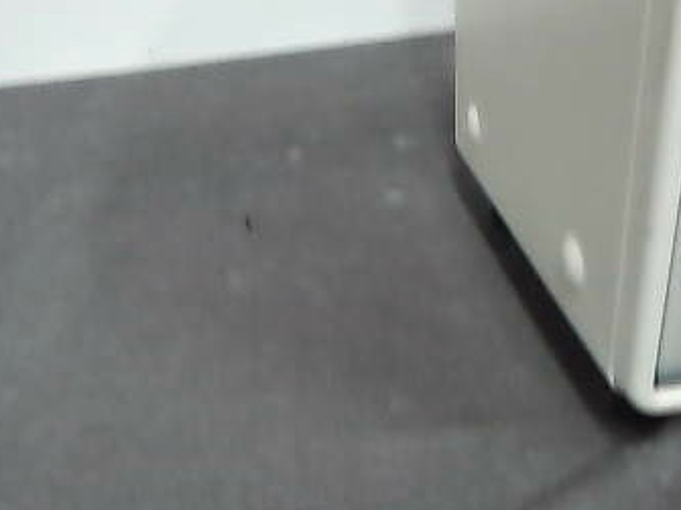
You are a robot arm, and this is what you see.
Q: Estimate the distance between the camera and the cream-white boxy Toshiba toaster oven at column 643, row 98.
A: Approx. 23.6 cm
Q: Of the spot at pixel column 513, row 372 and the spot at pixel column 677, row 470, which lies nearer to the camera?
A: The spot at pixel column 677, row 470
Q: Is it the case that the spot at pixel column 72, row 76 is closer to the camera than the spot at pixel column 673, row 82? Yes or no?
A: No
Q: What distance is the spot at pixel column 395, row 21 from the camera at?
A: Approx. 70.9 cm
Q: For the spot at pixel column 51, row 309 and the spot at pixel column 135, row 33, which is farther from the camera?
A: The spot at pixel column 135, row 33
